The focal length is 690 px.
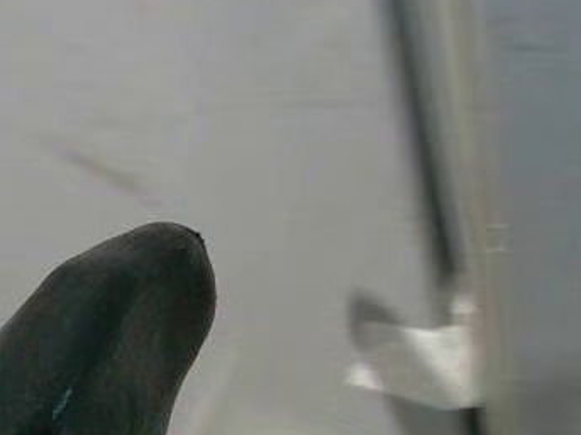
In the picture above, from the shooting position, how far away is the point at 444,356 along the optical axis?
0.614 ft

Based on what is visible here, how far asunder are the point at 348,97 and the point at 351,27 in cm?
1.4

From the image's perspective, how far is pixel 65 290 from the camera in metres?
0.08

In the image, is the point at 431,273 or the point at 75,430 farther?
the point at 431,273

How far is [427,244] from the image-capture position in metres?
0.16

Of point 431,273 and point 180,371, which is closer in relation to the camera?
point 180,371

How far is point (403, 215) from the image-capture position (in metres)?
0.15

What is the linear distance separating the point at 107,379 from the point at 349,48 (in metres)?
0.08

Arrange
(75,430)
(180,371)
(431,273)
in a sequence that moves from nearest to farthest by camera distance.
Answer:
1. (75,430)
2. (180,371)
3. (431,273)

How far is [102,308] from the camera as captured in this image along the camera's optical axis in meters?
0.08

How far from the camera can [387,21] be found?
0.412ft

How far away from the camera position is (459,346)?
0.601 feet

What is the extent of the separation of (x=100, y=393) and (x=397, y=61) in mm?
84

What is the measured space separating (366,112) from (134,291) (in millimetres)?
71

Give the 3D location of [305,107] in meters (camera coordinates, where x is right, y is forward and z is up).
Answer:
(0.003, 0.145, 0.023)

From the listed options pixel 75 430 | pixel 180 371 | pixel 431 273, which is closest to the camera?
pixel 75 430

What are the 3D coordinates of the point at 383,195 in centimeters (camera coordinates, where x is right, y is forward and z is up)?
(2.0, 14.7, 0.5)

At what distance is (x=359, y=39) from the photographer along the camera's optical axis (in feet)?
0.43

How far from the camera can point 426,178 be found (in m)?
0.14

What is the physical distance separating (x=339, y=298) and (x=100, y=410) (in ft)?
0.36

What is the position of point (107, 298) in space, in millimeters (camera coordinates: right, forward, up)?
(-19, 77, -9)
